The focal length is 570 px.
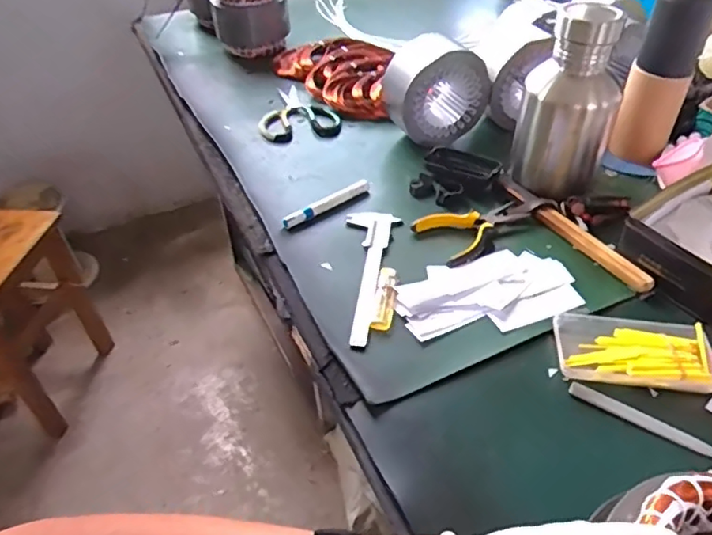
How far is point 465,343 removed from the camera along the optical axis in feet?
1.937

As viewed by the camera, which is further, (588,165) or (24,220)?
(24,220)

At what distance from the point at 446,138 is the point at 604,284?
0.356 metres

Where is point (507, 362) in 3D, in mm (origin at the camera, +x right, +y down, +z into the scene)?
(155, 96, 575)

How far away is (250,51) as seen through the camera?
1.134m

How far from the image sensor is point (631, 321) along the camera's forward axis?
0.601 meters

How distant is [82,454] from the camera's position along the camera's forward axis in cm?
139.5

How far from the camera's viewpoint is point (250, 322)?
5.383 ft

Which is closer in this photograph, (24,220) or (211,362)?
(24,220)

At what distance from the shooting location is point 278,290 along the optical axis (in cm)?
65.7

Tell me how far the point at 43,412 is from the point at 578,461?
1.316 metres

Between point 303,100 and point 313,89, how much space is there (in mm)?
44

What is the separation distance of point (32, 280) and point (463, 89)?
3.545 feet

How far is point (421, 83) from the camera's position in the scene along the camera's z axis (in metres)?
0.815

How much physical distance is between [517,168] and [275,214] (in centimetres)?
34.8

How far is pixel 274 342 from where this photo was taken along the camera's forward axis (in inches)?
61.45

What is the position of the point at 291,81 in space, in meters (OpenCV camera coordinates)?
(-0.120, -0.348, 1.073)

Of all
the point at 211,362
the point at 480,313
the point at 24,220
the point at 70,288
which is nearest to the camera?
the point at 480,313

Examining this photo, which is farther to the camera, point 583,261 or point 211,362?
point 211,362

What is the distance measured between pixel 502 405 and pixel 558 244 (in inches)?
10.17

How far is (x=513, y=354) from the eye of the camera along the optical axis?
0.582 meters

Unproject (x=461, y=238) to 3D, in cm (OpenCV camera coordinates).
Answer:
(13.3, -3.6, 71.4)

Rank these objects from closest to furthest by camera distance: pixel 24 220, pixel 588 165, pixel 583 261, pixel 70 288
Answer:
pixel 583 261
pixel 588 165
pixel 24 220
pixel 70 288
